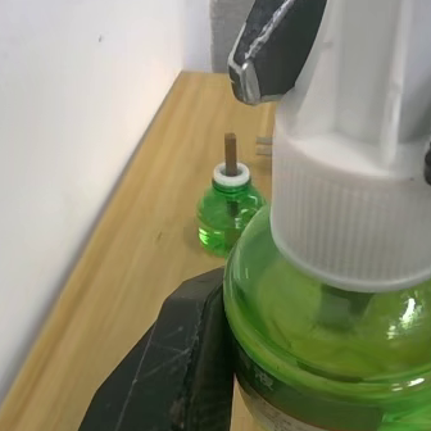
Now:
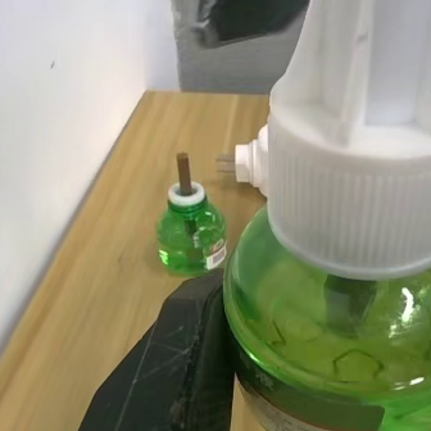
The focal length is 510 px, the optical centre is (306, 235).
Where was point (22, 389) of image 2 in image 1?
[64, 361]
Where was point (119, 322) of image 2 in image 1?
[160, 300]
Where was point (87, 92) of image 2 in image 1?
[130, 68]
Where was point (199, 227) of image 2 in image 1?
[241, 209]
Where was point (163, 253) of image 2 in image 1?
[203, 232]
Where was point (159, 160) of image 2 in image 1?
[197, 141]
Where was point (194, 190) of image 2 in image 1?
[239, 171]
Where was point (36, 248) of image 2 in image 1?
[77, 221]
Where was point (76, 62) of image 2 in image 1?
[122, 36]
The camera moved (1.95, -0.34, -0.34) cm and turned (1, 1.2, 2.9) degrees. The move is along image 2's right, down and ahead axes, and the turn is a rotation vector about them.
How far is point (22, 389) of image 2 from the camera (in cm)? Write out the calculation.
Match in image 1: (64, 361)
Lens distortion: small
With the camera's turn undone = (64, 361) rotated by (-1, -1.2, -2.9) degrees = (57, 384)
Disparity in x = 57 - 22 = 35 px
Pixels from centre = 57 - 306 = -249 px
Depth = (focal length * move right - pixels from centre * move ahead) / disparity = (510 * 1.95 - (-249) * (-0.34)) / 35 = (994.5 - 84.66) / 35 = 909.84 / 35 = 26.0 cm
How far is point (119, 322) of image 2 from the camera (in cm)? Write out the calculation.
Match in image 1: (160, 300)
Lens distortion: small
With the camera's turn undone = (160, 300) rotated by (-1, -1.2, -2.9) degrees = (152, 317)
Disparity in x = 152 - 119 = 33 px
Pixels from centre = 152 - 306 = -154 px
Depth = (focal length * move right - pixels from centre * move ahead) / disparity = (510 * 1.95 - (-154) * (-0.34)) / 33 = (994.5 - 52.36) / 33 = 942.14 / 33 = 28.5 cm
